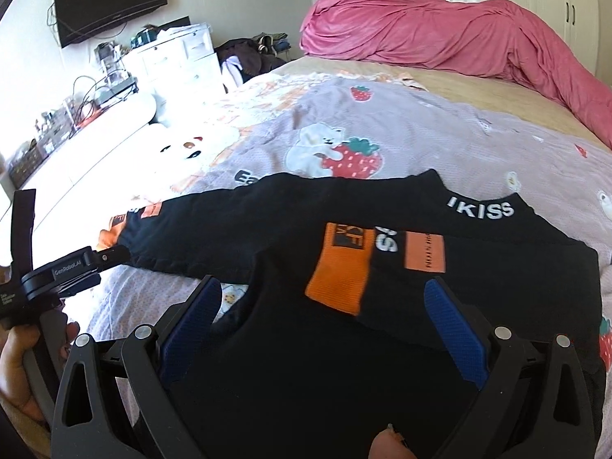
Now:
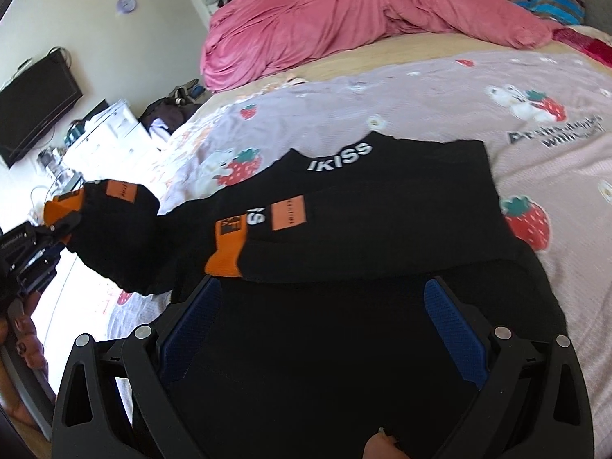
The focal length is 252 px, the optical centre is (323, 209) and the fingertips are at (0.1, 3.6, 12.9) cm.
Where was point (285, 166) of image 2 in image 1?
[422, 187]
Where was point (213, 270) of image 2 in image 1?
[318, 293]
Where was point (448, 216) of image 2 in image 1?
[568, 321]
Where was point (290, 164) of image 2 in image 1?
[427, 188]
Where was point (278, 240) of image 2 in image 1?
[408, 284]
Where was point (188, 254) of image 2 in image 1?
[268, 244]
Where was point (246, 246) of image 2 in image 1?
[370, 278]
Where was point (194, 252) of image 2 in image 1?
[276, 246]
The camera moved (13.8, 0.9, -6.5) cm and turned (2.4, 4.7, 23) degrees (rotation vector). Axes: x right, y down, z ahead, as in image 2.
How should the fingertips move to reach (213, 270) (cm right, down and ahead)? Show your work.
Match in image 1: (318, 293)
Lens distortion: too large to triangulate
Estimated depth ~ 26.8 cm
Right of the camera ~ -12.8 cm
Down from the camera ~ 7.2 cm
From the fingertips = (right, down, depth) - fingertips = (-12.8, 7.2, 26.8) - (0.1, 3.6, 12.9) = (-12.9, 3.6, 13.9) cm
Between the fingers? no
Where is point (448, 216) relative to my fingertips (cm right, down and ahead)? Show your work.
Match in image 1: (568, 321)
Lens distortion: too large to triangulate
Estimated depth ~ 22.1 cm
Right of the camera ~ 12.1 cm
Down from the camera ~ 0.7 cm
From the fingertips = (right, down, depth) - fingertips = (12.1, 0.7, 22.1) - (0.1, 3.6, 12.9) = (12.0, -2.9, 9.2) cm
Between the fingers? no
